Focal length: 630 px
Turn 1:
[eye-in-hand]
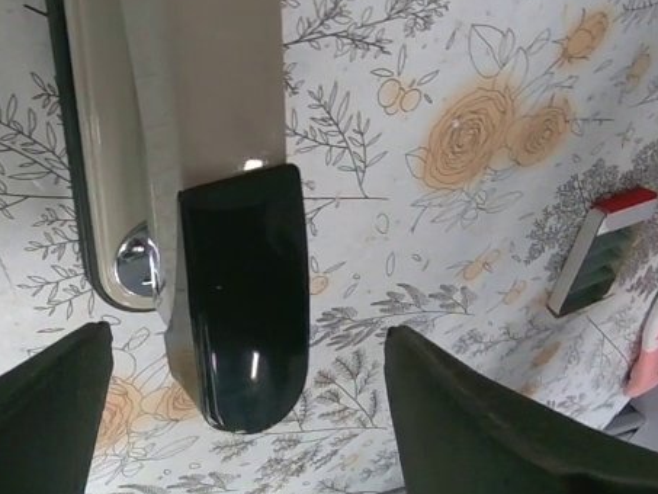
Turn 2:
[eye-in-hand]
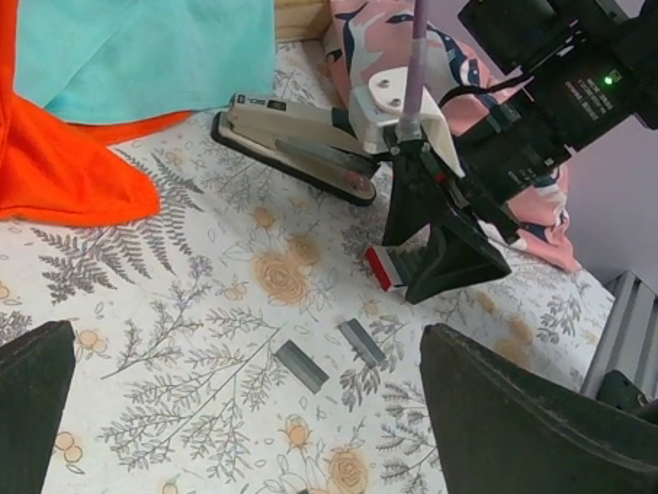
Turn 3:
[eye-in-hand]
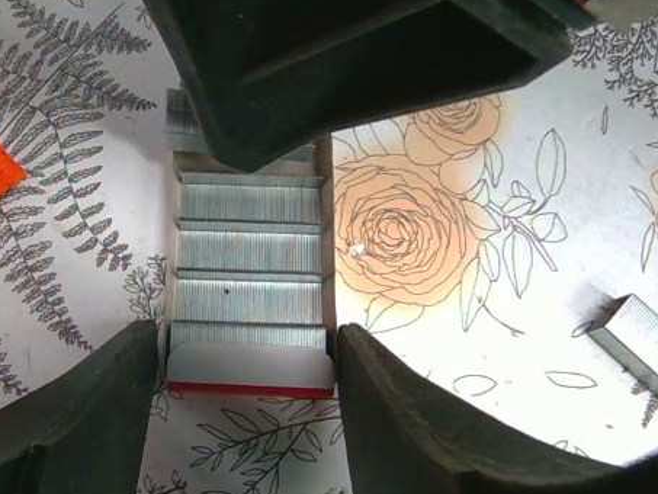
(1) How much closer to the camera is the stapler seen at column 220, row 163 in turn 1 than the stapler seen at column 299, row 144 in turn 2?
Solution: 0.403 meters
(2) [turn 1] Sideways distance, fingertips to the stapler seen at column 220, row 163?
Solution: Left 0.005 meters
